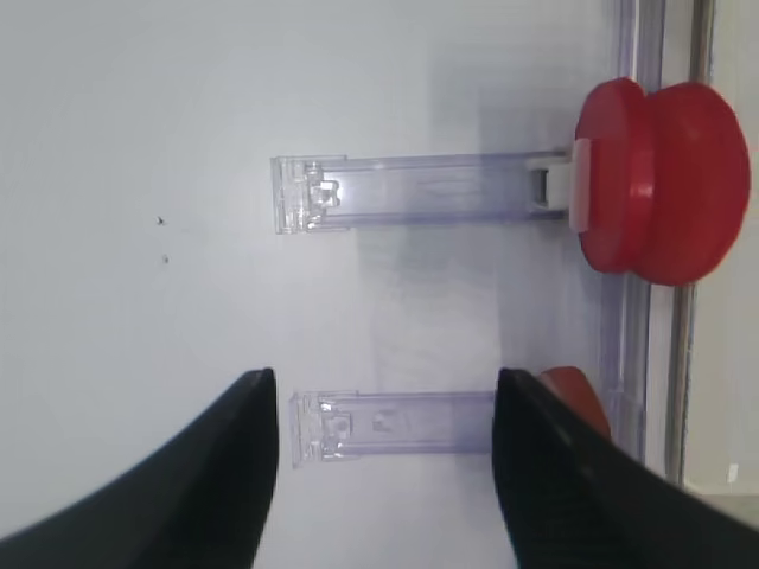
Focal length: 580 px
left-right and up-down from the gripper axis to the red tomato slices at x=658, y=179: 0.105 m right, 0.017 m up
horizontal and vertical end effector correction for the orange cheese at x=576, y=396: 0.081 m right, 0.072 m down
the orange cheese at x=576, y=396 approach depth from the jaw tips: 0.101 m
